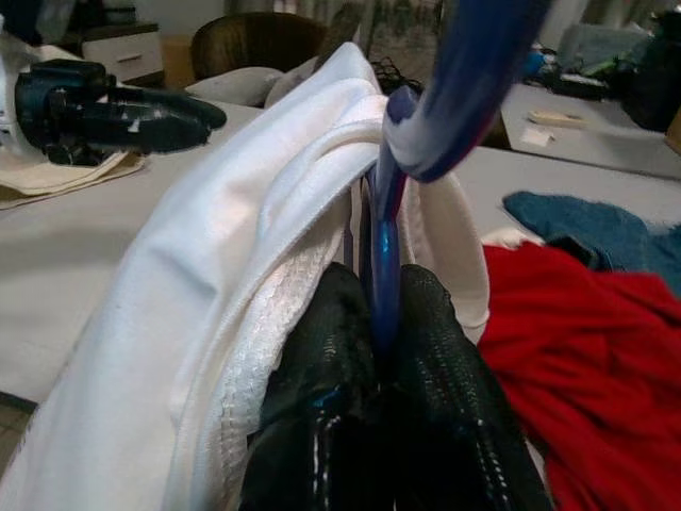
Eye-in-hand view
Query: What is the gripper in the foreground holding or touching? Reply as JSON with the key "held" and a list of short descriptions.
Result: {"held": ["glossy blue hanger", "white garment"]}
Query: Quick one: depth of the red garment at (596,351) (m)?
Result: ~0.318 m
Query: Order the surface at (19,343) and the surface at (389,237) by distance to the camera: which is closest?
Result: the surface at (389,237)
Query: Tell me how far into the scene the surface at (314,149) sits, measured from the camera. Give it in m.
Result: ~0.091 m
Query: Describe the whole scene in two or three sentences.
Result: In the foreground, black gripper fingers hold a blue hanger by a white garment over a white table. Red and blue fabrics lie to the right, and another black gripper is visible at the left. Behind the table are a brown chair back, a white-fronted drawer unit and a second cluttered table.
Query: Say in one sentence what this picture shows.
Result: A black two-fingered gripper grasps a glossy blue hanger at the opening of a white garment, above a white table with other clothes on it.
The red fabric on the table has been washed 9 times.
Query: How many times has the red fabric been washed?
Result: It has been washed 9 times.
